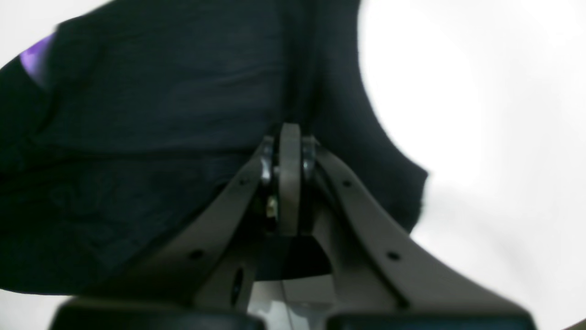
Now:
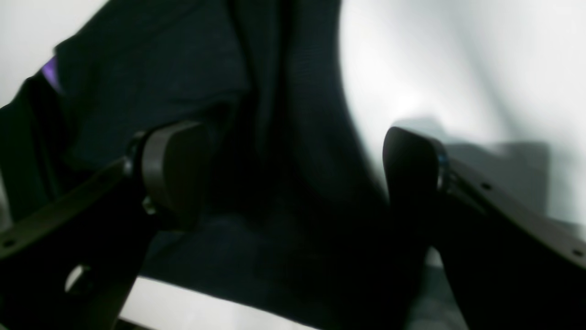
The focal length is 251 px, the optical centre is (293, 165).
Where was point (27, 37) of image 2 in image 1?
out of view
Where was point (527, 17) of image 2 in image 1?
[437, 34]
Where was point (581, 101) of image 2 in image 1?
[471, 80]
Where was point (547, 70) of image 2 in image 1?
[452, 63]
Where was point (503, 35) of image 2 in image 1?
[427, 43]
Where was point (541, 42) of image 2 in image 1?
[446, 48]
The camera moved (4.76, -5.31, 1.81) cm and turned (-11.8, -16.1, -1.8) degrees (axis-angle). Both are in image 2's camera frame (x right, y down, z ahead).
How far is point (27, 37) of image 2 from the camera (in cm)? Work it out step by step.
Match in image 1: out of view, so can't triangulate
Depth by eye ~ 24.1 cm
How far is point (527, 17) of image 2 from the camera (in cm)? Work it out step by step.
Match in image 1: (437, 34)
Lens distortion: small
Corrected for the turn = (437, 34) rotated by (11.8, 16.1, 1.8) degrees = (601, -85)
Parallax in y = -85 - 17 = -102 px
Pixels from centre = -85 - 165 = -250 px
Depth = (focal length * move down - pixels from centre * move ahead) / parallax = (251 * (-5.31) - (-250) * 1.81) / (-102) = (-1332.81 - (-452.5)) / (-102) = -880.31 / (-102) = 8.6 cm
